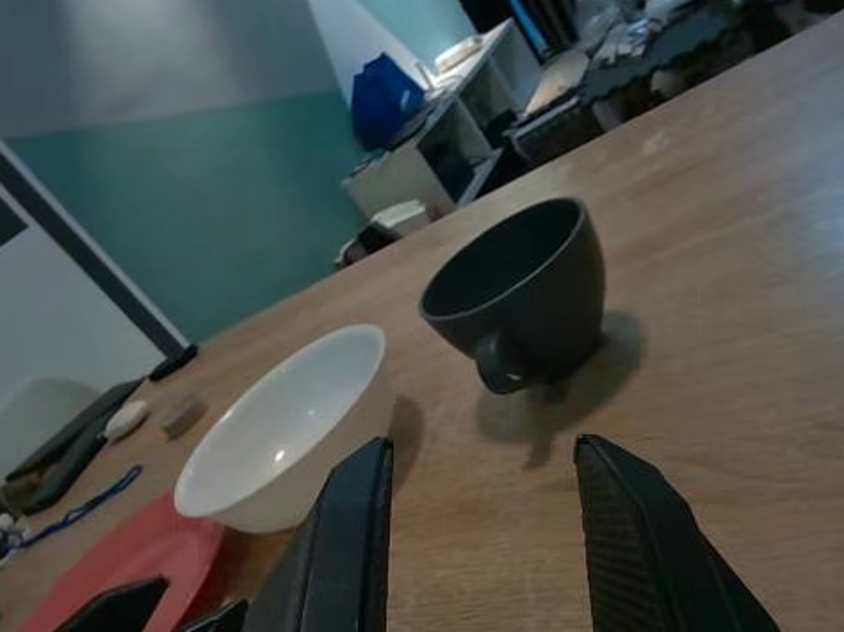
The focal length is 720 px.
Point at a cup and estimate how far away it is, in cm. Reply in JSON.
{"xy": [517, 299], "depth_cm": 31.7}
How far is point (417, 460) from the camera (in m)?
0.360
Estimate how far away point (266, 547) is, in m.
0.400
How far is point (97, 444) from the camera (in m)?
0.947
